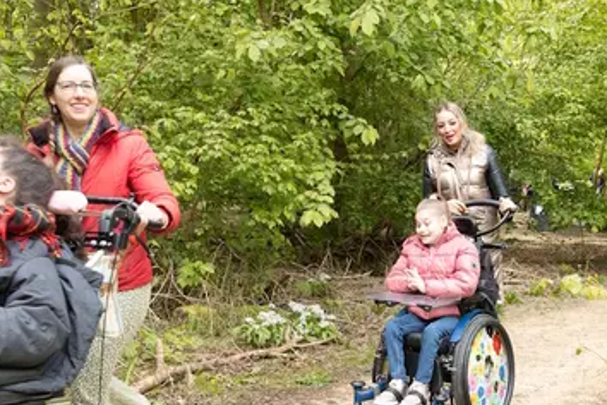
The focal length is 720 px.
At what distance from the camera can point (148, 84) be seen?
6172mm

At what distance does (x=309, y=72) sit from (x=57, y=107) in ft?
11.9

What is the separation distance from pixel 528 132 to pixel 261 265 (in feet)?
14.6

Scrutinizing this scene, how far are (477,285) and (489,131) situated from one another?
6287 millimetres

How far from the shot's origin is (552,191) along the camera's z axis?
1024cm

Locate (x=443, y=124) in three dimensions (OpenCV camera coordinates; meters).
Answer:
(0.96, -0.53, 4.91)

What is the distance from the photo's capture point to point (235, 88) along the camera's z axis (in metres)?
6.35

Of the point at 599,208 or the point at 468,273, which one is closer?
the point at 468,273

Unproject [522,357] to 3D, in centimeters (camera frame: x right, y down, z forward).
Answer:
(187, 133, 593)

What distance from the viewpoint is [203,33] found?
240 inches

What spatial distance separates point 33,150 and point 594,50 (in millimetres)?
9300

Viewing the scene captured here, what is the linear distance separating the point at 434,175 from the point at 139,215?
111 inches

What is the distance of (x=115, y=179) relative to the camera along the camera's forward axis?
313 centimetres

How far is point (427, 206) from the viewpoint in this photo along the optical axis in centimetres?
422

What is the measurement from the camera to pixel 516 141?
10082mm

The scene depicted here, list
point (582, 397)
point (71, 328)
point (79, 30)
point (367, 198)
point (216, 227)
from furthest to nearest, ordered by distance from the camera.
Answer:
point (367, 198) > point (216, 227) > point (79, 30) > point (582, 397) > point (71, 328)

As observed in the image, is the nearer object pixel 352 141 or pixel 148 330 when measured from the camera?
pixel 148 330

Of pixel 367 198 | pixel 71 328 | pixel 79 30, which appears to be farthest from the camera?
pixel 367 198

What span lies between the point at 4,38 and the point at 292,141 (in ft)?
7.48

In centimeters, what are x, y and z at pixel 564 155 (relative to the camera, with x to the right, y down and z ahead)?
(387, -71, 1041)

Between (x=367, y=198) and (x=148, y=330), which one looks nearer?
(x=148, y=330)

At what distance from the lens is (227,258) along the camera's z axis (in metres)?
7.36

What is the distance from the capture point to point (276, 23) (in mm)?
6833
